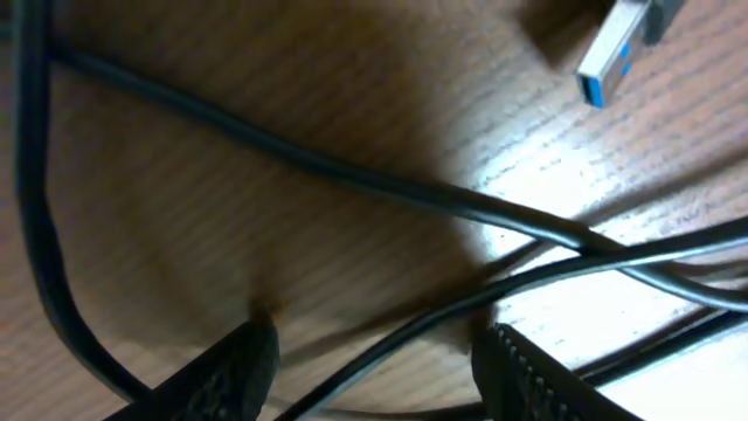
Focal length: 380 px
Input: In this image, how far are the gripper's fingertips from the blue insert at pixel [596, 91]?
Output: 0.073 m
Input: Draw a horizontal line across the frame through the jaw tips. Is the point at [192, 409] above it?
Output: no
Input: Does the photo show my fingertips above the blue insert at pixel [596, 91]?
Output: no
